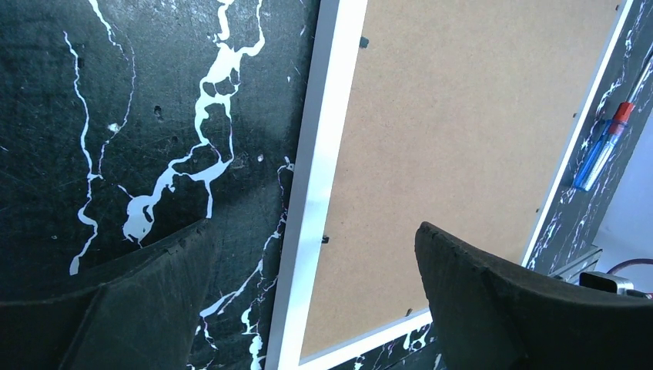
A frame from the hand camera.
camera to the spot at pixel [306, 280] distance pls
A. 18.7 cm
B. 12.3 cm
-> A
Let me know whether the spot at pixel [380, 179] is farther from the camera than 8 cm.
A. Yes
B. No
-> A
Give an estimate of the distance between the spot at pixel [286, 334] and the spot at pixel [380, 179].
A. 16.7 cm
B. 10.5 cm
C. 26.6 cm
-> B
